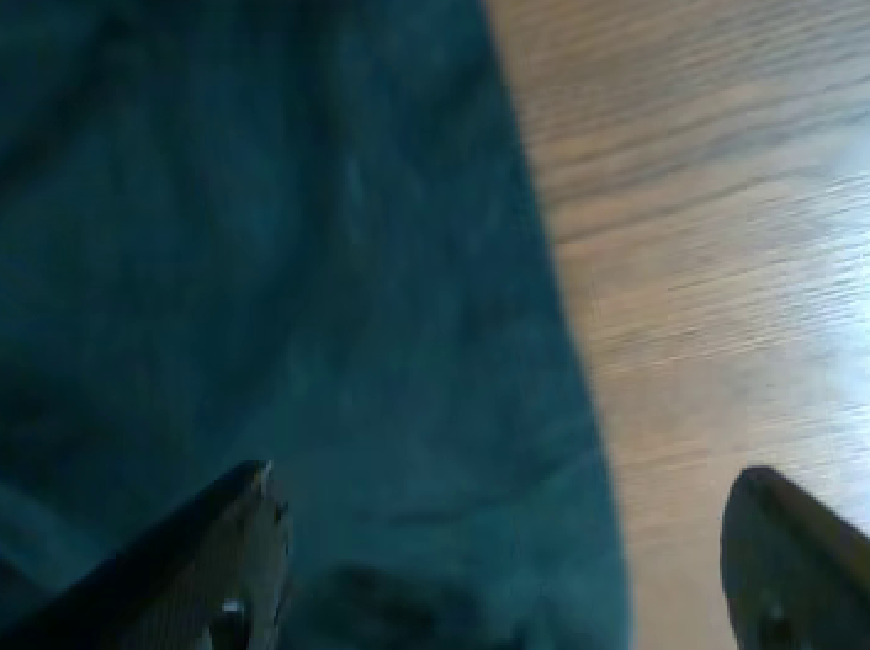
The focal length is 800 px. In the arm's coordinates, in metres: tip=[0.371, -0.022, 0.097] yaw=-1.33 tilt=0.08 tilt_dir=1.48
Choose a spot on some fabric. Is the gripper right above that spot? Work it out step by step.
Fabric: pixel (134, 252)
Going straight down, the gripper lands at: (540, 188)
Error right in the picture ≈ -0.106 m
Error up in the picture ≈ -0.022 m
Picture right, in the arm's axes = (cos(yaw), sin(yaw)) = (cos(-1.33), sin(-1.33)) = (0.238, -0.971)
Picture up, in the arm's axes = (-sin(yaw), cos(yaw)) = (0.971, 0.238)
Move = error right · picture right + error up · picture up = -0.106 · (0.238, -0.971) + (-0.022) · (0.971, 0.238) = (-0.047, 0.098) m
New position = tip + move = (0.371, -0.022) + (-0.047, 0.098) = (0.324, 0.076) m
Length of the move = √((-0.047)² + 0.098²) = 0.109 m
Lined up (within 0.02 m)? 0.109 ≥ 0.02, so no
